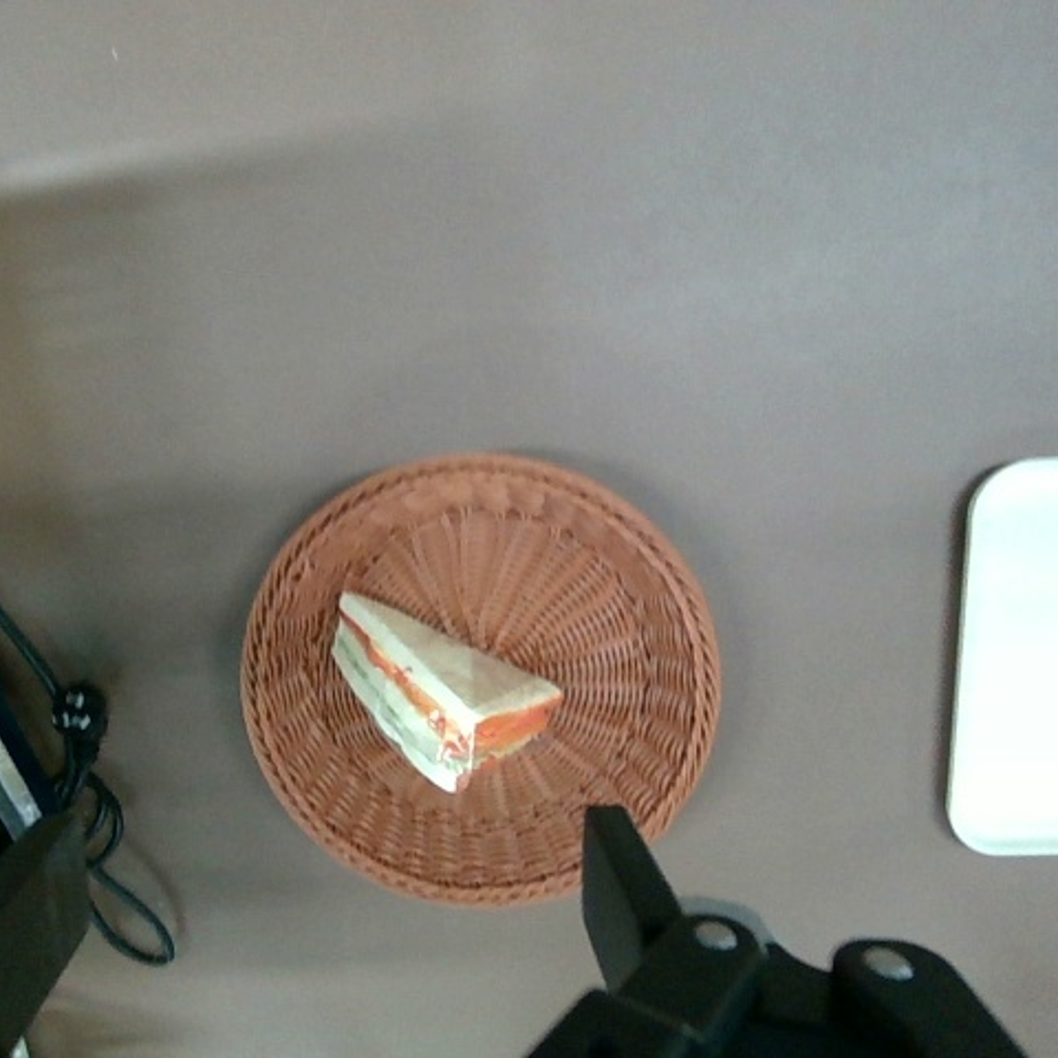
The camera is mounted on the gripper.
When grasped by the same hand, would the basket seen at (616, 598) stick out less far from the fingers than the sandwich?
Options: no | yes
no
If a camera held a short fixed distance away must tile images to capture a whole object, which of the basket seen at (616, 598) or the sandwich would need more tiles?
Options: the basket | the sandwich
the basket
